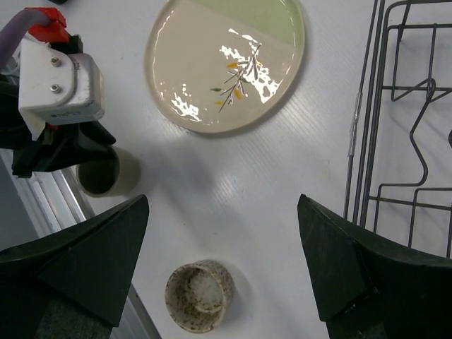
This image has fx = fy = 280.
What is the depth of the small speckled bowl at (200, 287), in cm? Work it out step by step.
True size ≈ 7.2 cm
Opposite edges: (168, 280), (227, 308)
Size in the image = √((227 − 168)² + (308 − 280)²) = 65 px
Distance from the camera = focal length × true size / size in the image = 280 × 7.2 / 65 = 31.0 cm
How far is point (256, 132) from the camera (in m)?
0.328
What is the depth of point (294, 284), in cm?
30.1
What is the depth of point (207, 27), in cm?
35.5
